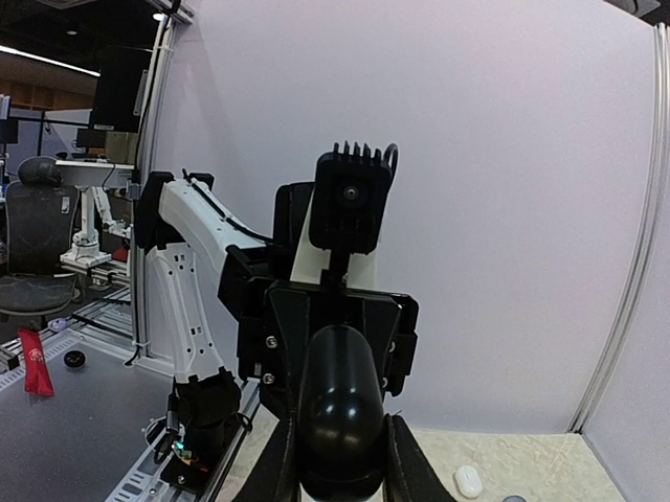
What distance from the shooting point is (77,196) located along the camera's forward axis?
178.8 cm

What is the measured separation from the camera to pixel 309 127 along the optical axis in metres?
0.584

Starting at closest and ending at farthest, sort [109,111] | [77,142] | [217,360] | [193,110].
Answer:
[217,360] < [193,110] < [109,111] < [77,142]

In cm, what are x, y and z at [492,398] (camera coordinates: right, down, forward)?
(32.6, 31.2, 65.6)

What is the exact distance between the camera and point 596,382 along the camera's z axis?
2.027 feet

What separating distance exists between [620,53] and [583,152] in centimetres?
24.8

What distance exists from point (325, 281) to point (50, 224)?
223.8 centimetres

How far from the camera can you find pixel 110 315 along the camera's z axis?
0.834 meters

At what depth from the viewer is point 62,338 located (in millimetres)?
658

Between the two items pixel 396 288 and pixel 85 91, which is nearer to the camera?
pixel 396 288

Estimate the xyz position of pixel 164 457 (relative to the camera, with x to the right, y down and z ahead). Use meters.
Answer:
(-0.262, 0.317, 0.438)

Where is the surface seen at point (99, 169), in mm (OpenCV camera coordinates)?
(-612, -207, 770)

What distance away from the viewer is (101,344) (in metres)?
0.687

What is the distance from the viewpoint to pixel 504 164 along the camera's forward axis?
0.566 m

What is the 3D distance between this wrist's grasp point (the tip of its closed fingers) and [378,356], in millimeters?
54

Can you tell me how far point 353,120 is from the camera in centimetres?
57.6

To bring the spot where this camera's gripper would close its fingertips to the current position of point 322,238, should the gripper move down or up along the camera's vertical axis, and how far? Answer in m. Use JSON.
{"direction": "up", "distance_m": 0.058}

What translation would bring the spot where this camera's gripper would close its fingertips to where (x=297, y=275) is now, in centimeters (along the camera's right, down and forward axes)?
(-2.4, -3.8, 11.6)

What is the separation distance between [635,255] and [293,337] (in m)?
0.767

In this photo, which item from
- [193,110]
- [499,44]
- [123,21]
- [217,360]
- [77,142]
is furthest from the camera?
[77,142]

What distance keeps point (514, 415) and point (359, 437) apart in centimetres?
77.1

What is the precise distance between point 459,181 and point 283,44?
39.2cm

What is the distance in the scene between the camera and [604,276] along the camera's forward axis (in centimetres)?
58.8

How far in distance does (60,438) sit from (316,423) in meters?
0.598

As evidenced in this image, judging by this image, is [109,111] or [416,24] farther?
[109,111]

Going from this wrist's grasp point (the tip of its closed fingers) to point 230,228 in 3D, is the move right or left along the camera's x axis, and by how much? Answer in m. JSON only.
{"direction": "left", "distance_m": 0.114}

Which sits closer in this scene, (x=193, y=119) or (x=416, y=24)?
(x=416, y=24)
